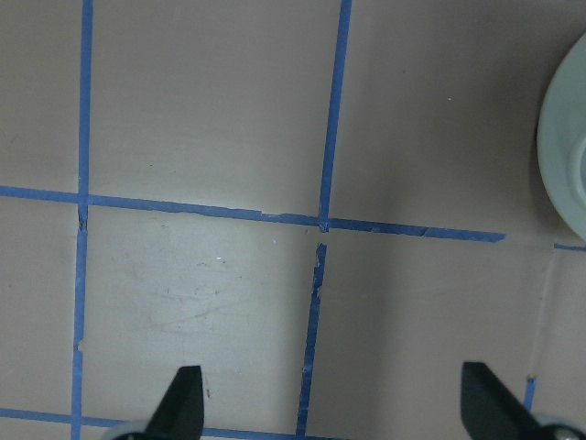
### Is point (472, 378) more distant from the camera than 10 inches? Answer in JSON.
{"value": false}

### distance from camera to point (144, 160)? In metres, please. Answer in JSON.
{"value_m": 0.410}

